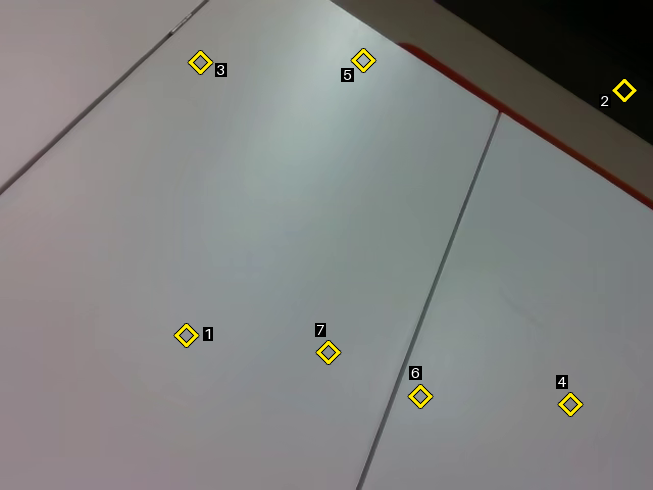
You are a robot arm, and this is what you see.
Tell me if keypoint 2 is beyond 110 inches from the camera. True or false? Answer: false
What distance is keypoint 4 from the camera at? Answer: In camera coordinates, keypoint 4 has a depth of 26.1 inches.
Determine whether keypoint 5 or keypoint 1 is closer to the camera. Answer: Out of keypoint 5 and keypoint 1, closest to the camera is keypoint 1.
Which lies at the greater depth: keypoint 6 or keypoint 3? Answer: Looking at keypoint 6 and keypoint 3, the one further back is keypoint 3.
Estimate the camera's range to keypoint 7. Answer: Along the camera's viewing axis, keypoint 7 is 23.3 inches out.
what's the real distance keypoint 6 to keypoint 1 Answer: Going straight from keypoint 6 to keypoint 1 covers 9.2 inches.
